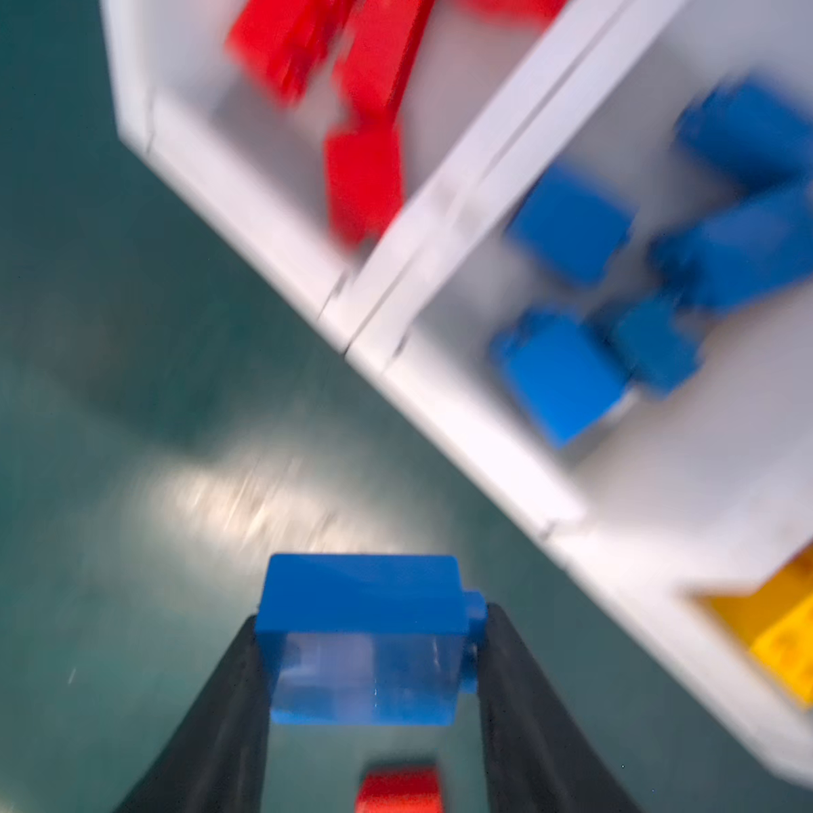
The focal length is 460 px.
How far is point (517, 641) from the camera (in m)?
0.083
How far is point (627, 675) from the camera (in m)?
0.223
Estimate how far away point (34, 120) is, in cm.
21.3
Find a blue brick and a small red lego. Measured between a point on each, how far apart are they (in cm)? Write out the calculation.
Blue brick: pixel (564, 377), depth ≈ 17.3 cm
Small red lego: pixel (397, 788), depth ≈ 23.1 cm
Offset in the image plane ≈ 20.2 cm
Depth offset = 23.1 − 17.3 = 5.8 cm
Total distance = √(offset in the image plane² + depth offset²) = √(20.2² + 5.8²) = 21.0 cm
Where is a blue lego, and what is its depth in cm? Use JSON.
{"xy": [569, 224], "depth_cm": 18.1}
